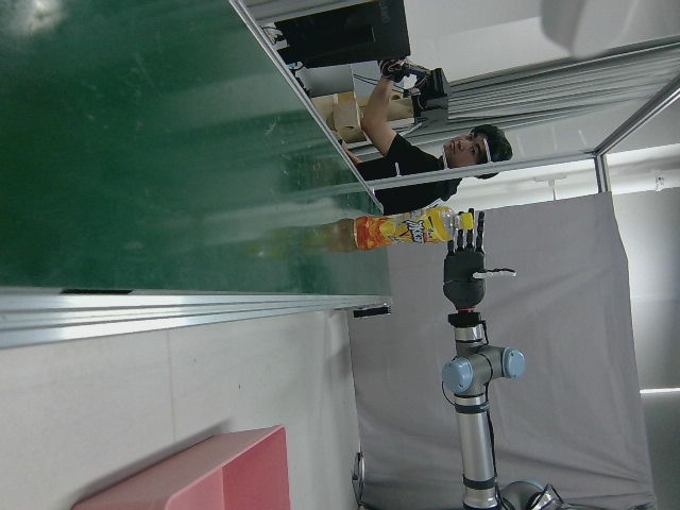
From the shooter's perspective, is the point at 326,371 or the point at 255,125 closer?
the point at 255,125

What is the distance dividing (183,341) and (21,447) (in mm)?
273

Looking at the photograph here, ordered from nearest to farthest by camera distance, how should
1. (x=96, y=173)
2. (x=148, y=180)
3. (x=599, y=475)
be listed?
(x=96, y=173) → (x=148, y=180) → (x=599, y=475)

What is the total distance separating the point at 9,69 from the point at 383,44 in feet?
3.961

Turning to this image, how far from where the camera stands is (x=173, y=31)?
0.300 metres

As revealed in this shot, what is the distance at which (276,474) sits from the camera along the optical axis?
27.84 inches

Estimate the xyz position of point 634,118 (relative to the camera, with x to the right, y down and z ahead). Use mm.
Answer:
(774, -360, 1292)

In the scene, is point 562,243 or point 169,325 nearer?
point 169,325

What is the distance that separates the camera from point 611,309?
1.585m

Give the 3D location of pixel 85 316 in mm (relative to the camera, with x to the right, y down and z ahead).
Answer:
(-105, 25, 201)

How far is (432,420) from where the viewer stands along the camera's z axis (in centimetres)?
166.6

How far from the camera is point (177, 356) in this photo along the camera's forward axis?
0.650m

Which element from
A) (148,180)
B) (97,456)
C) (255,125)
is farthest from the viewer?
(97,456)

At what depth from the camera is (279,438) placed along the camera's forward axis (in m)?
0.714

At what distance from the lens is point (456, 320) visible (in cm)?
131.6

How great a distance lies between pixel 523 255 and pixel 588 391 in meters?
0.480

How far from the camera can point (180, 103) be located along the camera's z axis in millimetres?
297

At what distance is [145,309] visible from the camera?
24.0 centimetres

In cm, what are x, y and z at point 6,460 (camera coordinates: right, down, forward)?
(-26.6, 16.4, 38.7)

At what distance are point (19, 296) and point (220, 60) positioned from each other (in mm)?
257

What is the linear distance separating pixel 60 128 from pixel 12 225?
48 millimetres

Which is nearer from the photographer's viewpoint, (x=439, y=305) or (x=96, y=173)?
(x=96, y=173)

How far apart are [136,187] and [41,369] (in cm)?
28.4
